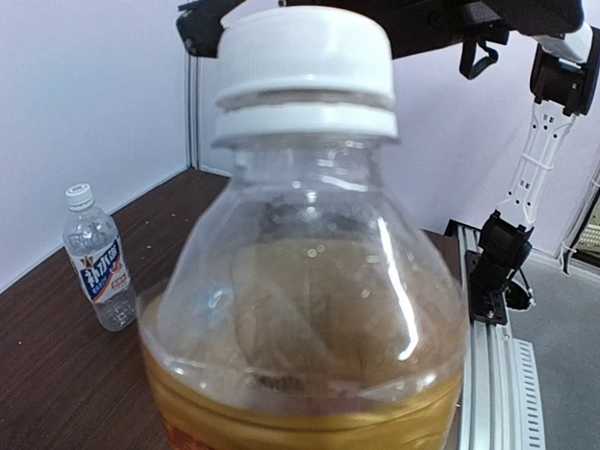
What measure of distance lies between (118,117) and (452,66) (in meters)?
0.700

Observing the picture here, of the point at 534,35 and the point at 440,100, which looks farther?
the point at 440,100

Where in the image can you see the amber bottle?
(308, 332)

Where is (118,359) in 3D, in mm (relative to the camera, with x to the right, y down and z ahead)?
(-227, 165, 336)

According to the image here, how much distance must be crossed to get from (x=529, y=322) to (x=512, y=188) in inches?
9.36

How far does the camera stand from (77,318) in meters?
0.375

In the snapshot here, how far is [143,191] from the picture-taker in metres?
0.721

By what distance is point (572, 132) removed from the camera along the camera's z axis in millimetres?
493

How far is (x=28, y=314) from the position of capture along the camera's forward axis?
1.173 feet

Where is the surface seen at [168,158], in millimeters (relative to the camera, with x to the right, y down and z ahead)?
(-344, -176, 789)

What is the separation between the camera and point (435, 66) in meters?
0.568

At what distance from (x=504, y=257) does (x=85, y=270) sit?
584 mm

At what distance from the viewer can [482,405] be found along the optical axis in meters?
0.319

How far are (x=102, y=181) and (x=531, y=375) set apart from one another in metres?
0.853

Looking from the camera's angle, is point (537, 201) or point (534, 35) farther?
point (537, 201)

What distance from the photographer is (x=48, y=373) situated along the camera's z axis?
0.957ft

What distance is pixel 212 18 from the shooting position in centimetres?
9.2

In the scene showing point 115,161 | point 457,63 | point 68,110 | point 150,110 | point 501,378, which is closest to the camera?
point 501,378
